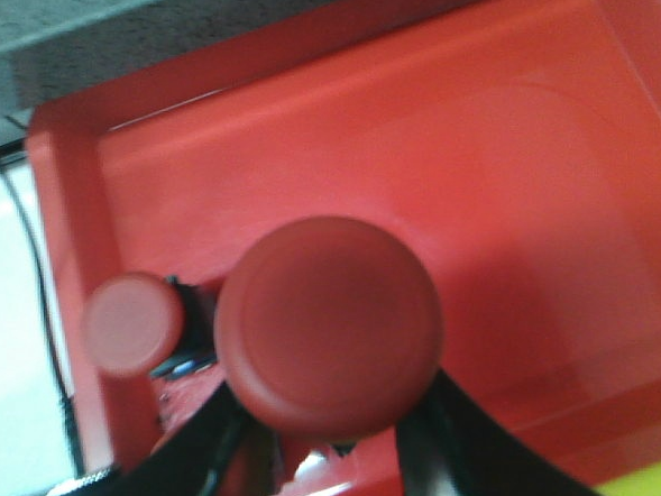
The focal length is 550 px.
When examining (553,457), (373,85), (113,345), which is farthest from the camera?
(373,85)

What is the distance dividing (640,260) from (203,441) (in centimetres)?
25.3

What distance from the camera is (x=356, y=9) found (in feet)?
0.923

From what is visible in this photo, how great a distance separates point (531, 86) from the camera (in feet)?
0.968

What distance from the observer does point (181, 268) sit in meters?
0.285

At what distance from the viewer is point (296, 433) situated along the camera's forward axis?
7.8 centimetres

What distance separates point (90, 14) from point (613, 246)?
10.07 inches

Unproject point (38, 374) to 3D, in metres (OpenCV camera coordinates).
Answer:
(-0.148, 0.064, 0.284)

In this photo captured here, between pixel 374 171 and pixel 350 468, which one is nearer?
pixel 350 468

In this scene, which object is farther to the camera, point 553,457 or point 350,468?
point 350,468

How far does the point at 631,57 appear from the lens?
292 mm

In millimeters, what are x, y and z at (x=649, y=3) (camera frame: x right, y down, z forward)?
(159, -122, 277)

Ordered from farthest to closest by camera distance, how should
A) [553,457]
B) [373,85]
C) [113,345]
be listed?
1. [373,85]
2. [553,457]
3. [113,345]

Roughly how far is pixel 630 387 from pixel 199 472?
24.0cm

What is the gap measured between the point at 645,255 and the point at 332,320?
9.49 inches

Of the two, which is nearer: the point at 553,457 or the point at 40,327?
the point at 553,457

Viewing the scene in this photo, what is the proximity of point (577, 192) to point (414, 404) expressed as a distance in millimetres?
233

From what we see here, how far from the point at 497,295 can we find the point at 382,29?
0.512ft

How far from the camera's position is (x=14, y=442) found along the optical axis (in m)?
0.275

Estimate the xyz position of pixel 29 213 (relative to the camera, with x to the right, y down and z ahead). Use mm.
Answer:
(-165, -19, 305)

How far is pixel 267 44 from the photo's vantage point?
283 millimetres

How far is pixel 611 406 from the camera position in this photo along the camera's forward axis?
0.246 meters

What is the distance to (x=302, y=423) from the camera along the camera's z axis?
0.077 metres
